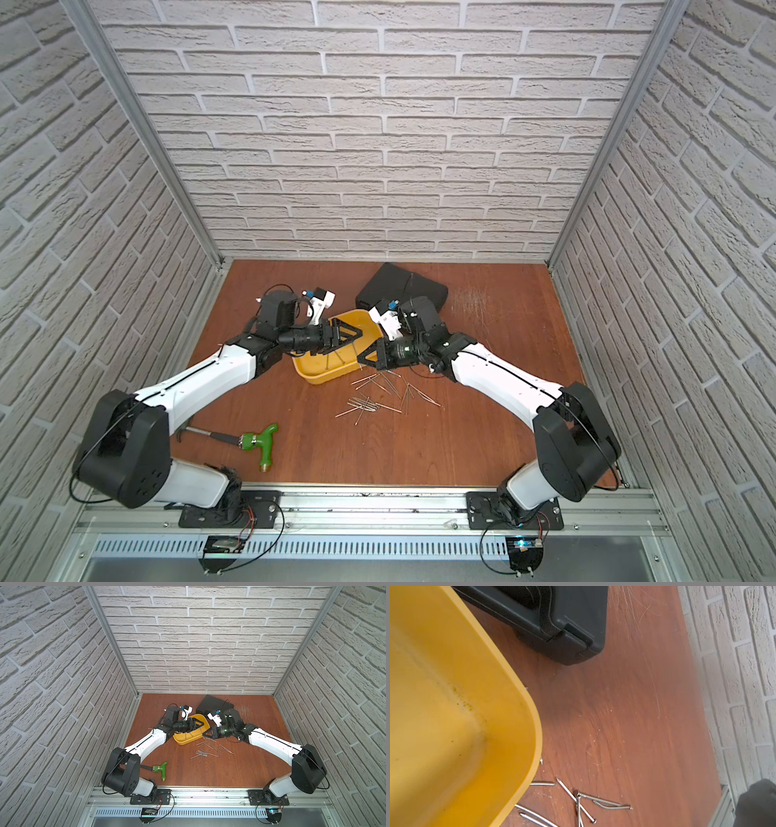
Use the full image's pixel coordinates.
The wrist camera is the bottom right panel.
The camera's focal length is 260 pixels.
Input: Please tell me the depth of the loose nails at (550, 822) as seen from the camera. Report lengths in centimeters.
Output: Looks like 27.5 cm.
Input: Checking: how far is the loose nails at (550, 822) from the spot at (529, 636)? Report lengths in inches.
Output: 6.8 in
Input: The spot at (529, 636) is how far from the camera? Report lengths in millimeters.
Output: It's 267 mm away.
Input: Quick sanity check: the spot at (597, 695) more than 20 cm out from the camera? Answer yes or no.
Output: yes
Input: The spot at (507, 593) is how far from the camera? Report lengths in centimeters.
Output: 26.4 cm.
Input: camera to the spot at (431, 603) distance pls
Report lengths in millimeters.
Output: 186 mm from the camera.
